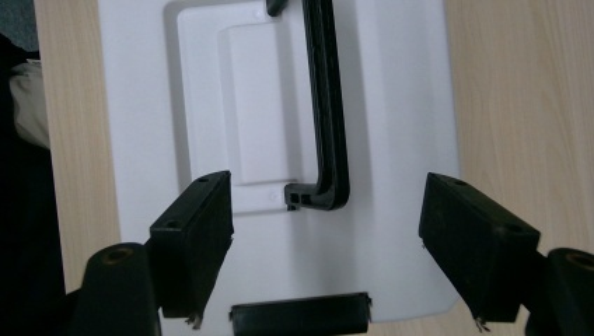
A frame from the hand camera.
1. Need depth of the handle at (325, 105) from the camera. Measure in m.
Roughly 0.096 meters.
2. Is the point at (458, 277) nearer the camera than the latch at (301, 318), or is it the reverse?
Looks like the point at (458, 277).
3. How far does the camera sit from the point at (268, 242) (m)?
0.151 meters, roughly.
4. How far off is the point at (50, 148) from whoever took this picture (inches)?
I'd estimate 14.2 inches.
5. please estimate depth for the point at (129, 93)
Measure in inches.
Close to 6.0 inches.
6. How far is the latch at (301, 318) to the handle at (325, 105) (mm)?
It's about 110 millimeters.
